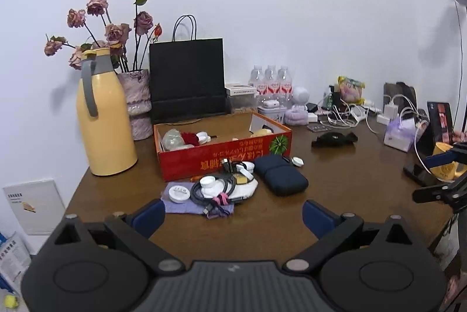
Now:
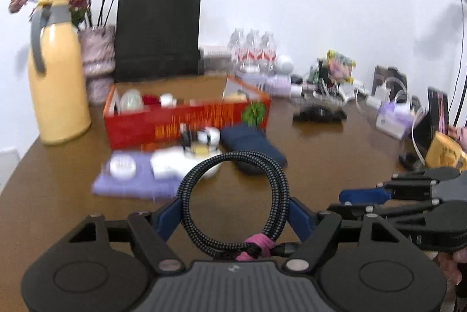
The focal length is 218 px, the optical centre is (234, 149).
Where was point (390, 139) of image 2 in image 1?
[398, 152]
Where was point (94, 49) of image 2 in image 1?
[132, 92]
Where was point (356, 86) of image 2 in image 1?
[367, 106]
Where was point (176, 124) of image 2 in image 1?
[218, 158]
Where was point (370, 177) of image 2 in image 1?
[380, 190]
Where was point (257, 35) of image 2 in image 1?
[274, 71]
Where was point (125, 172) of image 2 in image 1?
[183, 199]
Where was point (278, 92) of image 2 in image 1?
[296, 121]
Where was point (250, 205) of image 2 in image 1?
[283, 217]
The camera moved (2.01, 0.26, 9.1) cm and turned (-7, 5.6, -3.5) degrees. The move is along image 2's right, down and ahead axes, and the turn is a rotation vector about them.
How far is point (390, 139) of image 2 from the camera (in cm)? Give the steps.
Same point in image 1: (398, 152)
Lens distortion: too large to triangulate
Depth by eye ~ 48.5 cm
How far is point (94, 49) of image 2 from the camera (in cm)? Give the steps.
Same point in image 1: (132, 92)
Lens distortion: too large to triangulate
Depth by eye ~ 45.9 cm
